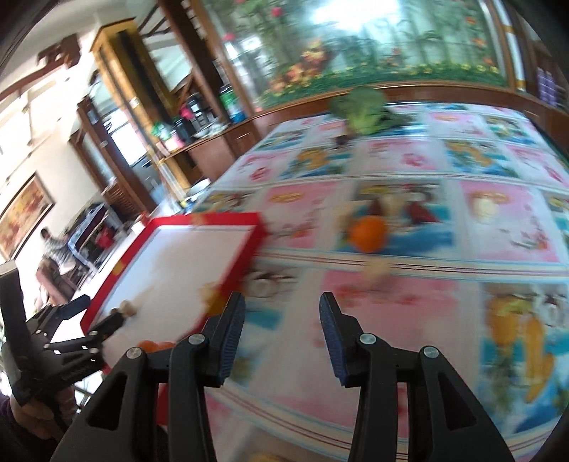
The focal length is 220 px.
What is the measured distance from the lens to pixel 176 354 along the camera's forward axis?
0.064 m

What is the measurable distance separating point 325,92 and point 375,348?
51.15 inches

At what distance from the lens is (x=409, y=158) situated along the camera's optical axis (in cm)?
25.9

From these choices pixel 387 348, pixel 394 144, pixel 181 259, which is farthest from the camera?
pixel 394 144

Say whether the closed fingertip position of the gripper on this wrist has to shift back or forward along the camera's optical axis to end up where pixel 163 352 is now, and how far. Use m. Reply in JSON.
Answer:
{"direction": "back", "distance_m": 0.059}

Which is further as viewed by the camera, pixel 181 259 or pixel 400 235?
pixel 181 259

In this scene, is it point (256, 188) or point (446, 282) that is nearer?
point (446, 282)

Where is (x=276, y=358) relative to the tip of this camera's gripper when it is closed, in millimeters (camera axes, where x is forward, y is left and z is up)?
(16, 5, -51)

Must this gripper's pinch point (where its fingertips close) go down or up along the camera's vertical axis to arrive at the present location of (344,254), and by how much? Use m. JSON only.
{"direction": "up", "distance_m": 0.024}

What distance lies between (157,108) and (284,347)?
7.121 ft

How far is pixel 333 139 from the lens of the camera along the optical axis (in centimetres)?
40.1

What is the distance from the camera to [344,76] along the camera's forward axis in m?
0.929

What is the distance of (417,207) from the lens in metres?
0.194

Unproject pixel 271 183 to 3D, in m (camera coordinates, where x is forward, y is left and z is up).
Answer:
(0.352, 0.018, 0.094)

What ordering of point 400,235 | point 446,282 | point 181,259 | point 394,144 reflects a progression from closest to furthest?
point 446,282
point 400,235
point 181,259
point 394,144

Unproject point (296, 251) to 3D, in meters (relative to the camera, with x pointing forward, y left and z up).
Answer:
(0.219, -0.015, -0.011)

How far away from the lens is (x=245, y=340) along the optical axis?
0.166 m

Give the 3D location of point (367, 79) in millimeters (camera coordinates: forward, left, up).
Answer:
(880, -460, 866)

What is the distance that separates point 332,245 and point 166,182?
2150mm

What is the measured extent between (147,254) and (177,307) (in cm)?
16.3

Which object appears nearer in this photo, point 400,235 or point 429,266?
point 429,266

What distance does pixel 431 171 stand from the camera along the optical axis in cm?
22.2

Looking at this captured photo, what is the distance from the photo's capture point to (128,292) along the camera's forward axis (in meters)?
0.266

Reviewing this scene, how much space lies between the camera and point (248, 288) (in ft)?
0.683

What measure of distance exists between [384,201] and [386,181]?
43 millimetres

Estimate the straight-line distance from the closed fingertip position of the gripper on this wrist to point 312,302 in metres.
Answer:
0.050

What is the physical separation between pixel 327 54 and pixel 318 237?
1.205 metres
